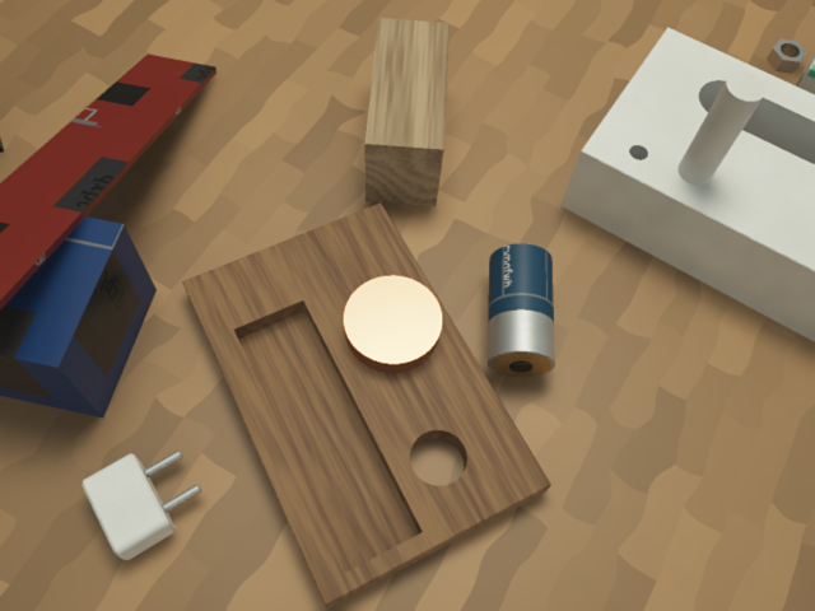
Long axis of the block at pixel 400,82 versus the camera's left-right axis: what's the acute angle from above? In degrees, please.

about 87°

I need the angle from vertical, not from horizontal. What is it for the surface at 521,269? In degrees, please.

about 81°

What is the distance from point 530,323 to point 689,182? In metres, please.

about 0.114 m

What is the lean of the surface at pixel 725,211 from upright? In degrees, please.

about 90°

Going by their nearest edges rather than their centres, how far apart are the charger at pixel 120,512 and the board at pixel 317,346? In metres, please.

about 0.029 m

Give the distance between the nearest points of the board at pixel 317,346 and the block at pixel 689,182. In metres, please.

about 0.097 m

